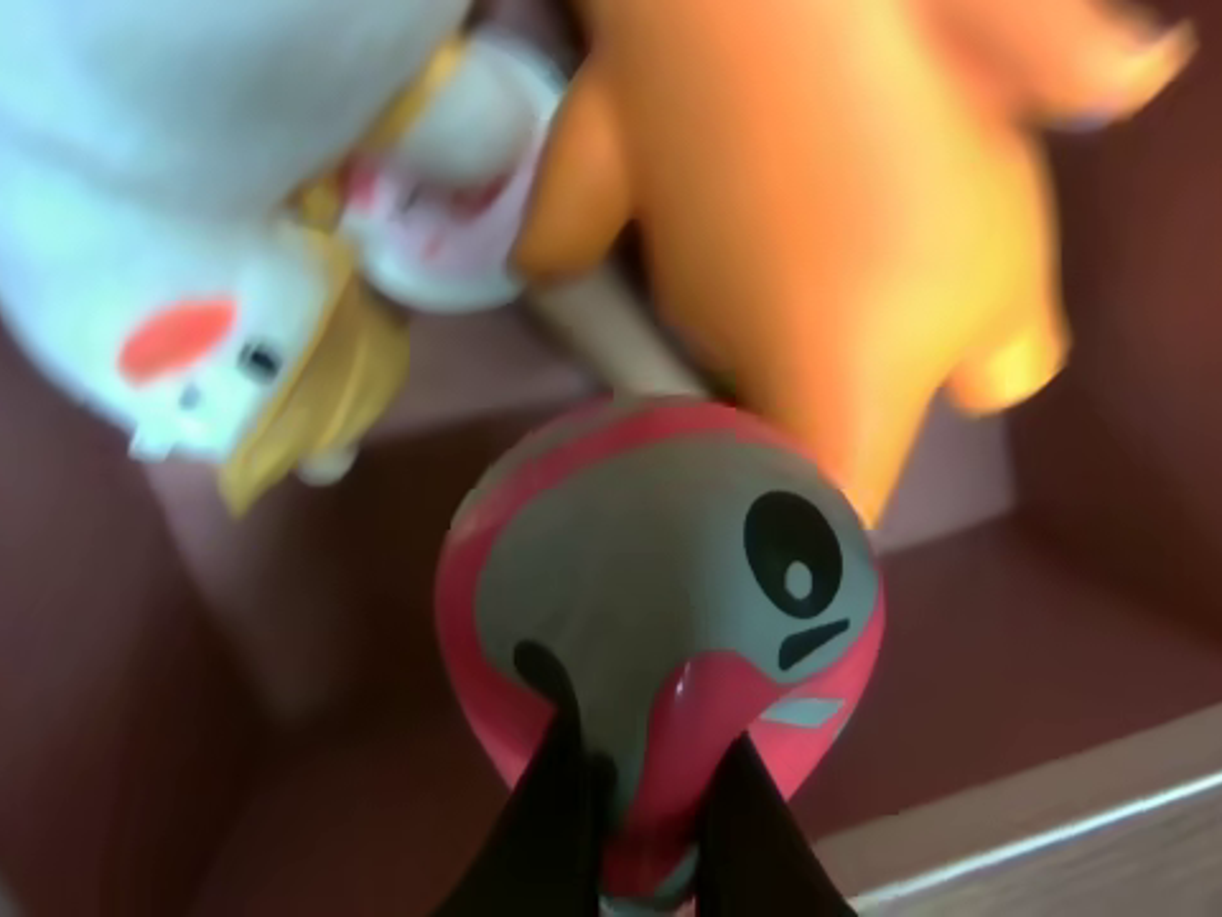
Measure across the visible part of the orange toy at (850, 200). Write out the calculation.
Actual span ≈ 8.6 cm
Edges: (571, 85), (1058, 287)
Span in the image = √((1058 − 571)² + (287 − 85)²) = 527 px
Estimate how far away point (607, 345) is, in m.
0.167
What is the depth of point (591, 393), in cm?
17.9
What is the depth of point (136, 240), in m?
0.118
